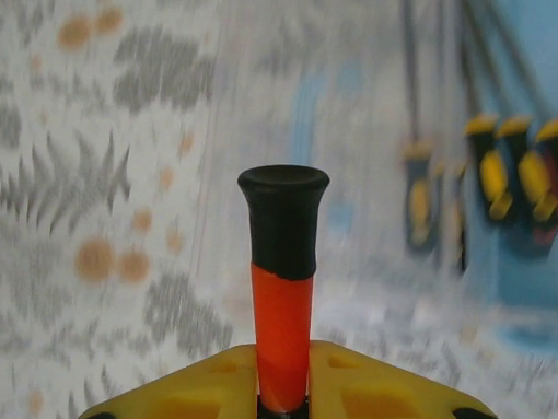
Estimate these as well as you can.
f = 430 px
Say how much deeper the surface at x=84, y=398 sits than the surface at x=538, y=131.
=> about 0.056 m
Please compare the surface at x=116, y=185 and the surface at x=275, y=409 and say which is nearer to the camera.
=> the surface at x=275, y=409
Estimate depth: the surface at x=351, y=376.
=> about 0.074 m
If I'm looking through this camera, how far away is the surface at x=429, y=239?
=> about 0.310 m
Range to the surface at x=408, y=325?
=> about 0.304 m
